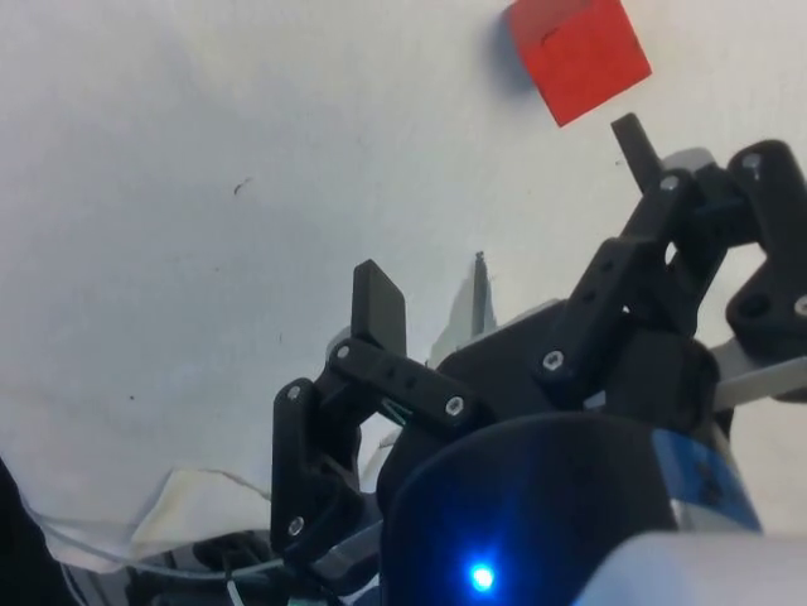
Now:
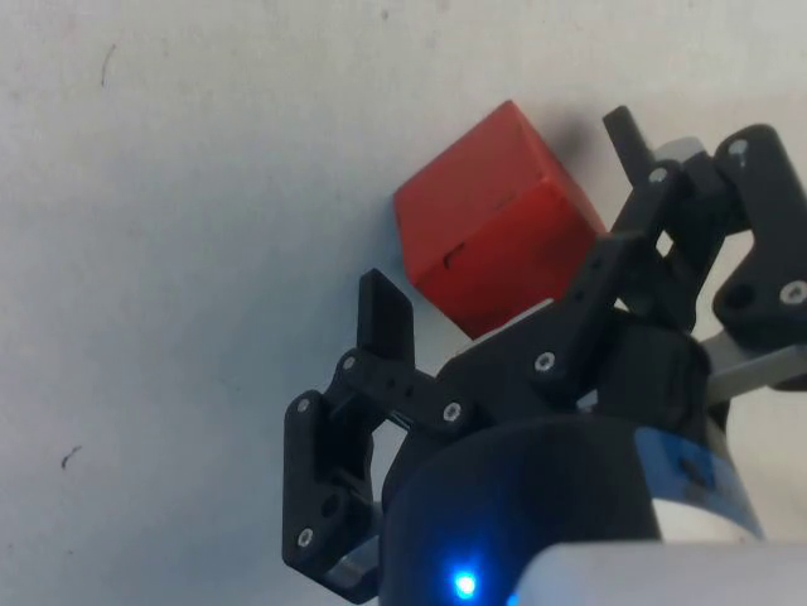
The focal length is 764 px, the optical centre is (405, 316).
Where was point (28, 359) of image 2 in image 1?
[237, 100]
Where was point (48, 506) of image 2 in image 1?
[214, 226]
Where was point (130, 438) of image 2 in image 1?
[285, 178]
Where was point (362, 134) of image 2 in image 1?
out of view
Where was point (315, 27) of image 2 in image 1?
out of view
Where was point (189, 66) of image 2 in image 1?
out of view
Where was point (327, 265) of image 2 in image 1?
[449, 59]
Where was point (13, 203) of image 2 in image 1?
out of view
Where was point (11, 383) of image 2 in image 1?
[221, 117]
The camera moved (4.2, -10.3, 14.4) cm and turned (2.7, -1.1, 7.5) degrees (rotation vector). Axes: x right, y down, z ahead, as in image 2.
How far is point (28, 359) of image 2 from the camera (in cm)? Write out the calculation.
In image 1: (237, 100)
Lens distortion: small
Without the rotation = (237, 100) rotated by (-2.7, 1.1, -7.5) degrees = (230, 161)
Disparity in x = 230 - 28 = 202 px
Pixels from centre = 230 - 405 = -175 px
Depth = (focal length * move right - pixels from centre * move ahead) / disparity = (764 * 4.2 - (-175) * 14.4) / 202 = (3208.8 - (-2520)) / 202 = 5728.8 / 202 = 28.4 cm
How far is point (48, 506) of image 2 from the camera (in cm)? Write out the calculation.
In image 1: (214, 226)
Lens distortion: small
Without the rotation = (214, 226) rotated by (-2.7, 1.1, -7.5) degrees = (222, 287)
Disparity in y = 287 - 506 = -219 px
Pixels from centre = 287 - 316 = -29 px
Depth = (focal length * move down - pixels from centre * move ahead) / disparity = (764 * (-10.3) - (-29) * 14.4) / (-219) = (-7869.2 - (-417.6)) / (-219) = -7451.6 / (-219) = 34.0 cm
